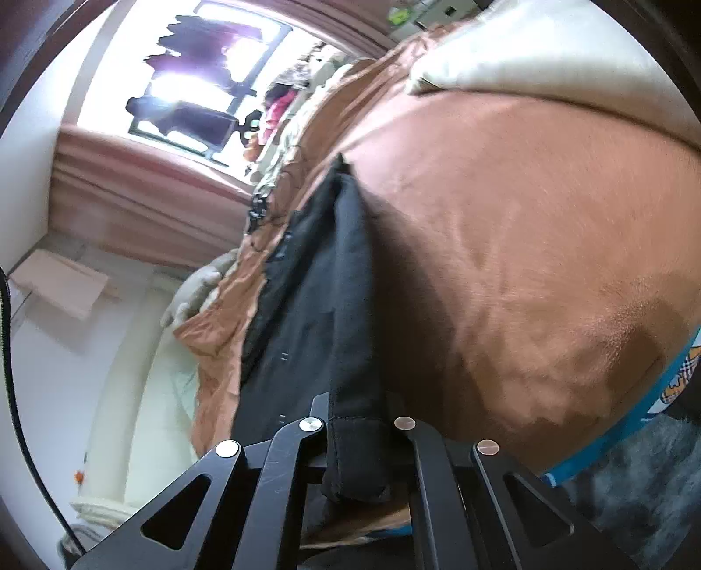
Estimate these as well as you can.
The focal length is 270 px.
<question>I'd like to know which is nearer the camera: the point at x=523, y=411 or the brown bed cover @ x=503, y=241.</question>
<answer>point at x=523, y=411</answer>
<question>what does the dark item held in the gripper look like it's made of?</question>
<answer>it looks like some kind of woven fabric.</answer>
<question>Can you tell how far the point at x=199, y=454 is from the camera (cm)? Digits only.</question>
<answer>92</answer>
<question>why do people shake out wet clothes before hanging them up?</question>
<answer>to cut down on wrinkles</answer>
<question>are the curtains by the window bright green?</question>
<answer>no, they're a dusty pink</answer>
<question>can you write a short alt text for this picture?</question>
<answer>a robot gripper pinches a piece of dark cloth on a bed in a bedroom with a bright window.</answer>
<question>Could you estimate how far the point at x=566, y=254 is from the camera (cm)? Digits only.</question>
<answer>10</answer>
